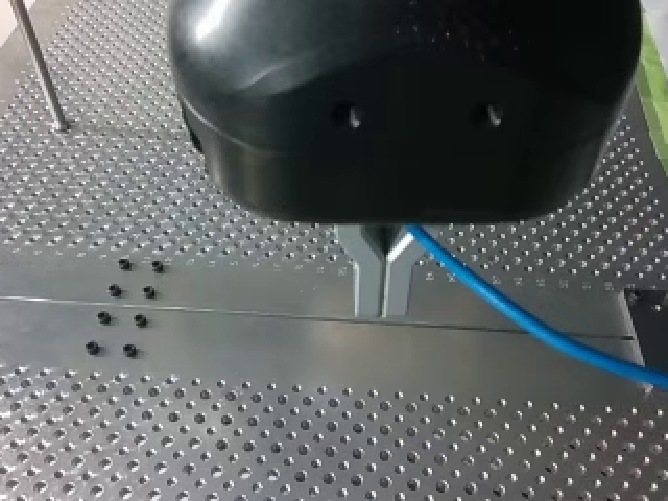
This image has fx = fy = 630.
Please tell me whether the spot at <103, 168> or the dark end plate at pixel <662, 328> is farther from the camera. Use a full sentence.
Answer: Comparing the spot at <103, 168> with the dark end plate at pixel <662, 328>, the object at greater depth is the spot at <103, 168>.
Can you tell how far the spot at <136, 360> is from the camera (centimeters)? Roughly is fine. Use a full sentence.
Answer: Looking through the camera, the spot at <136, 360> is about 51 cm away.
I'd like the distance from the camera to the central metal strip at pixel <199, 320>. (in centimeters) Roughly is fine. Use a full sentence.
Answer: The camera is separated from the central metal strip at pixel <199, 320> by 54 cm.
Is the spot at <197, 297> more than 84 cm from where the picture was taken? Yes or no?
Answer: no
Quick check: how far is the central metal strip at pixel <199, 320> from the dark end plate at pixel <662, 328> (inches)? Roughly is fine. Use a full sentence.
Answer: The Euclidean distance from the central metal strip at pixel <199, 320> to the dark end plate at pixel <662, 328> measures 15 in.
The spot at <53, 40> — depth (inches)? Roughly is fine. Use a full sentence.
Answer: The spot at <53, 40> appears at a camera distance of 33 in.
